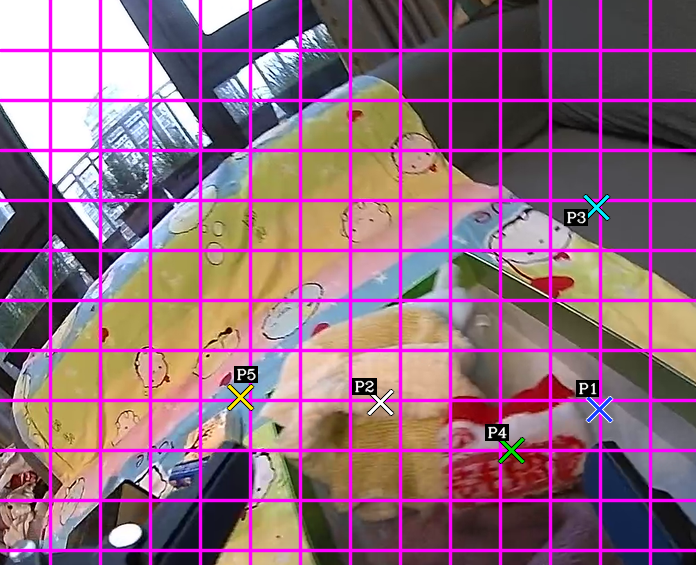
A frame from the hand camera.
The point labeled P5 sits 0.494 meters from the camera.
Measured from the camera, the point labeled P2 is 0.205 meters away.
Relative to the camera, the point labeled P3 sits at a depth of 0.415 meters.
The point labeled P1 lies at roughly 0.231 meters from the camera.
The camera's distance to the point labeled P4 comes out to 0.155 meters.
